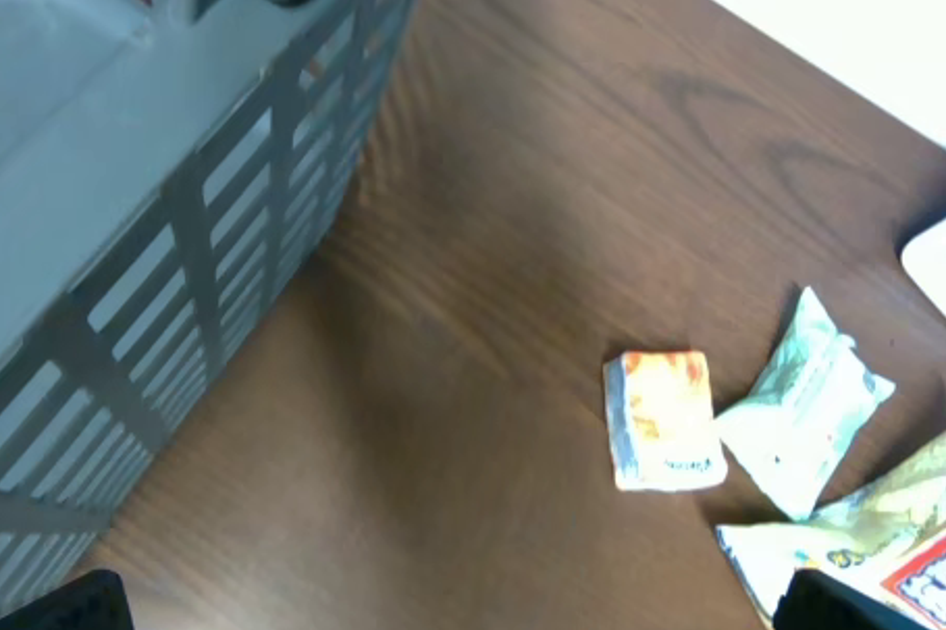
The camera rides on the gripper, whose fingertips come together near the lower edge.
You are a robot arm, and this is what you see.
1. tcp to the grey slatted plastic basket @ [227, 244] along the approach axis, how far
In centimeters, please. A rough figure will do. Spell it out.
eleven centimetres
2. Does the ray from the fingers go within 5 centimetres of the grey slatted plastic basket?
no
